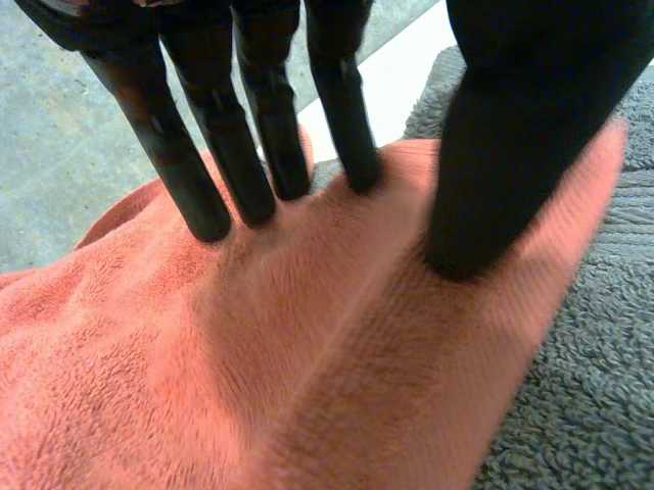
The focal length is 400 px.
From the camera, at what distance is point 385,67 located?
0.445m

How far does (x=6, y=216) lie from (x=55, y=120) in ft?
0.379

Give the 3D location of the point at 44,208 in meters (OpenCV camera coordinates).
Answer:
(-0.313, -0.044, 0.439)

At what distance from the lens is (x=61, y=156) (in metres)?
0.437

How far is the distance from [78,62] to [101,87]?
1.20 inches

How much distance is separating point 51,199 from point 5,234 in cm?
5.8

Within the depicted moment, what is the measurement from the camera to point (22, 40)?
0.402m

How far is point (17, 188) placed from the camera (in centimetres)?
42.4

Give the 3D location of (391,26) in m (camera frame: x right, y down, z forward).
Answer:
(0.095, -0.332, 0.593)

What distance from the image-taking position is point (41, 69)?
41.4cm

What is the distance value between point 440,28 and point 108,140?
0.396m

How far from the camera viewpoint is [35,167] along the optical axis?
1.404 feet

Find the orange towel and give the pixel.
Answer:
(203, 387)

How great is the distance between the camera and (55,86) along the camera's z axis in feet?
1.384

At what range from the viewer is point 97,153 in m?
0.452

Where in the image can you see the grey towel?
(598, 379)
